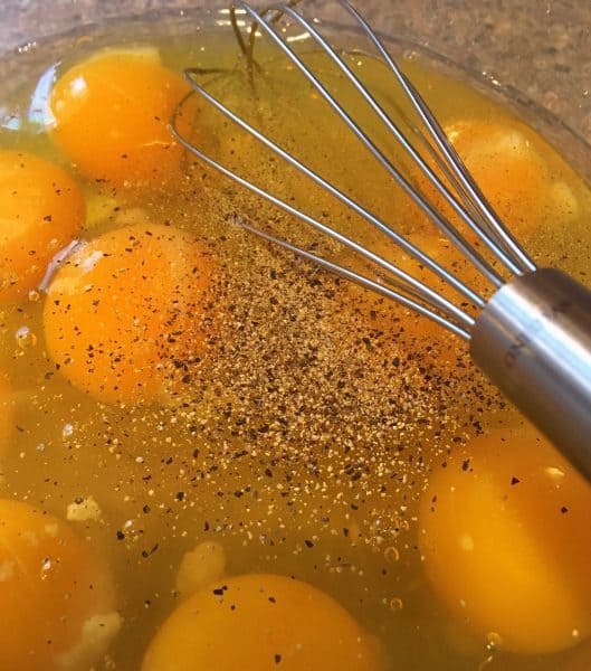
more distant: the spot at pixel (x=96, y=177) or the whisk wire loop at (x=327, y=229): The spot at pixel (x=96, y=177)
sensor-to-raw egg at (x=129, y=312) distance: 25 cm
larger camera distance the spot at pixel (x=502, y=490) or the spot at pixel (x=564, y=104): The spot at pixel (x=564, y=104)
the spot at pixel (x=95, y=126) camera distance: 28 cm
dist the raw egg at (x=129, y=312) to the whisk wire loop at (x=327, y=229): 5 cm
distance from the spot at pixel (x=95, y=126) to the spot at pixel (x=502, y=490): 14 cm
